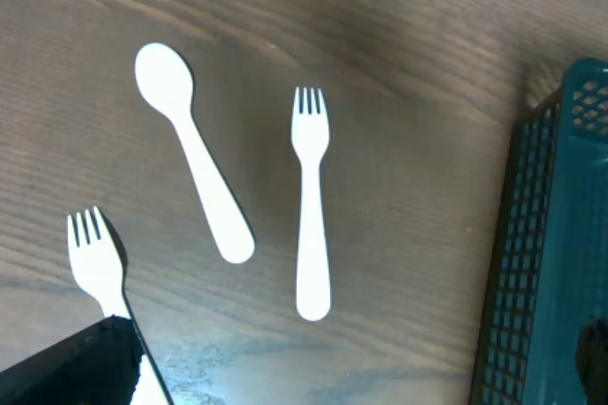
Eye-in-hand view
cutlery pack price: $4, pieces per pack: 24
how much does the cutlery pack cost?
the cutlery pack costs $4.

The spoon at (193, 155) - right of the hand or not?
no

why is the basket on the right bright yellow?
it's not yellow, the basket is a dark teal color.

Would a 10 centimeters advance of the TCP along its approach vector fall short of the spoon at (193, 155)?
yes

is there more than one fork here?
yes, there are two

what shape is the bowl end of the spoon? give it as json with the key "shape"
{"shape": "oval"}

